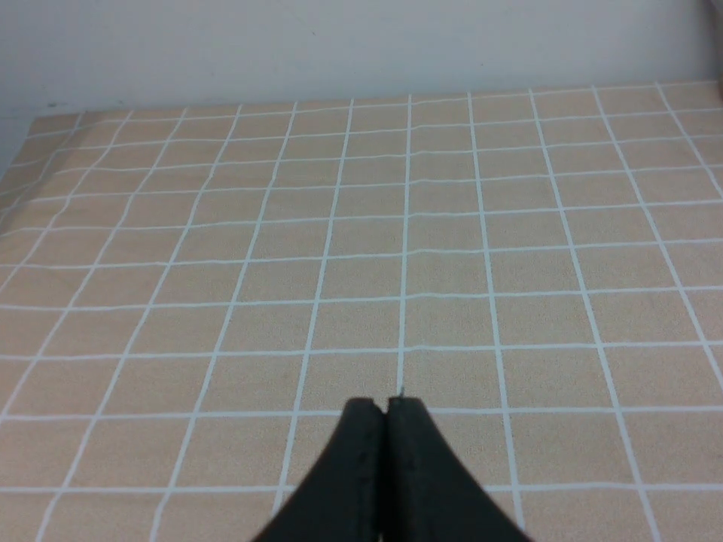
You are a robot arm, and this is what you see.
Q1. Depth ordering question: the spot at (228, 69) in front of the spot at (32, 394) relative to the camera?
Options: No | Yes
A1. No

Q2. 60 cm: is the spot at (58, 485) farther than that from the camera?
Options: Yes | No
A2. No

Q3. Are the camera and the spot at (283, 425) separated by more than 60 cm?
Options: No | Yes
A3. No

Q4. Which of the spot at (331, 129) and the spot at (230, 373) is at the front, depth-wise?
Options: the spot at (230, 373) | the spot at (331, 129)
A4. the spot at (230, 373)

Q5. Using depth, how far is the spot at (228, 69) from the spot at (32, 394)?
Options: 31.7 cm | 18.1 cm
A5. 31.7 cm

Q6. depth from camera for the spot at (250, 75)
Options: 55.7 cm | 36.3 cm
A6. 55.7 cm

